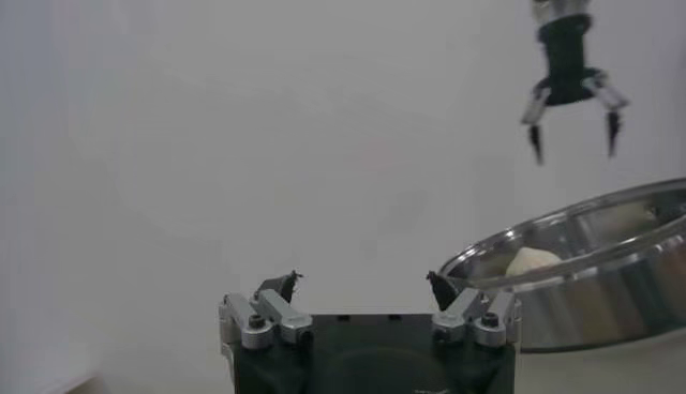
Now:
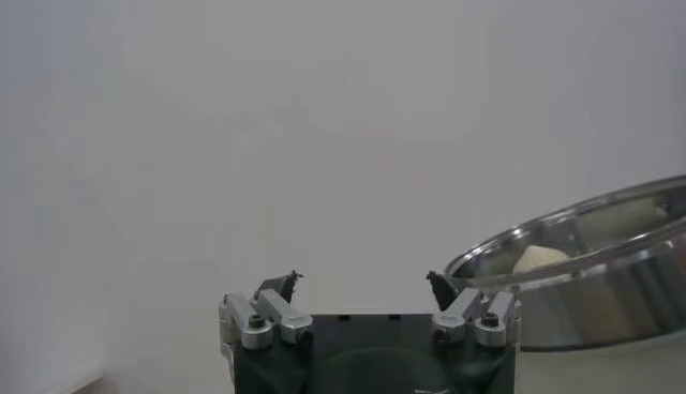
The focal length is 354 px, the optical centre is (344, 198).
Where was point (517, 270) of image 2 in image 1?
[510, 272]
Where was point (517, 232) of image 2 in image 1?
[510, 234]
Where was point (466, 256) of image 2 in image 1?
[460, 257]
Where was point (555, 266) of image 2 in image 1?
[548, 268]
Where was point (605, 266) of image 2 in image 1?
[596, 268]
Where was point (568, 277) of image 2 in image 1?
[561, 280]
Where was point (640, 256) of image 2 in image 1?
[630, 259]
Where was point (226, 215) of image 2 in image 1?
[220, 216]
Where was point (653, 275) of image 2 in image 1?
[643, 278]
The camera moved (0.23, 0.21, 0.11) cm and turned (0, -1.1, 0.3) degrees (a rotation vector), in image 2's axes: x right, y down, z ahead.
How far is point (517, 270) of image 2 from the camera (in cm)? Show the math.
In image 1: (510, 272)
Lens distortion: small
Corrected for the turn = (510, 272) rotated by (0, 1.1, -0.3) degrees = (519, 272)
Shift in x = 519 − 517 = 2 px, too small to triangulate
Depth ≈ 47.4 cm
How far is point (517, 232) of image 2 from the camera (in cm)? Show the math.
In image 1: (510, 234)
Lens distortion: small
Corrected for the turn = (510, 234) rotated by (0, 1.1, -0.3) degrees = (519, 233)
Shift in x = 519 − 517 = 2 px, too small to triangulate
Depth ≈ 52.5 cm
